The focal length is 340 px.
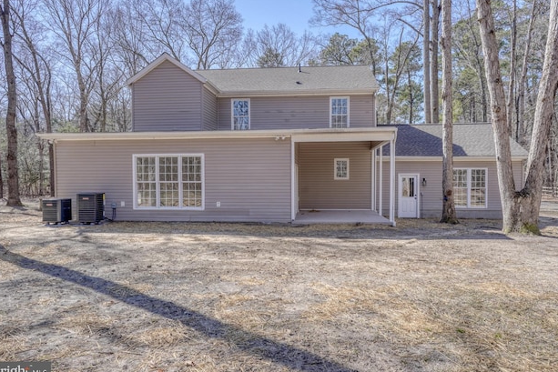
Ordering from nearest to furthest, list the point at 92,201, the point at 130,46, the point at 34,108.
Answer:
the point at 92,201 < the point at 130,46 < the point at 34,108

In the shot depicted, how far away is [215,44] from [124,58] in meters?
6.58

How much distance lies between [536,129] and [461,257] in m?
4.86

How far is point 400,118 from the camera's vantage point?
3296cm

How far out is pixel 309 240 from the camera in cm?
810

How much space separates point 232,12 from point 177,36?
448 cm

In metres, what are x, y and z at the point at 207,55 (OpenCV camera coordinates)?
(-5.38, -9.74, 25.37)

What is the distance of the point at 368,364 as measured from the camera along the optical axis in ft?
8.54

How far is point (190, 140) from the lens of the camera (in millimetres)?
10911

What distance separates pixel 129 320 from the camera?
3.41 metres

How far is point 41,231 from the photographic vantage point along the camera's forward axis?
9.20 meters

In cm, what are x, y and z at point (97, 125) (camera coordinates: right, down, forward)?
(-1591, -535, 2976)

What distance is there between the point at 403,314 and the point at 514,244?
5.55 metres

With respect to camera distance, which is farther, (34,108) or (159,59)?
(34,108)

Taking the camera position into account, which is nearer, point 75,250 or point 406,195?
point 75,250

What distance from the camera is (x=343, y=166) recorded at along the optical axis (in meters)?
14.0

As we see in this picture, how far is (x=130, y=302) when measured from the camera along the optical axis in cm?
392

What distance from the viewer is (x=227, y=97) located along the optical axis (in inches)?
566

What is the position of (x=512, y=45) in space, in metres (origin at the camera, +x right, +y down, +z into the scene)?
(13.37, -8.01, 19.35)

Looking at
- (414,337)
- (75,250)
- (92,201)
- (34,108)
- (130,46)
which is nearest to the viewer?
(414,337)

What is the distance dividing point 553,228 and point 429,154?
451 cm

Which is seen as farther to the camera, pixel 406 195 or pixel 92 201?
pixel 406 195

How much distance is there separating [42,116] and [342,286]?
110 feet
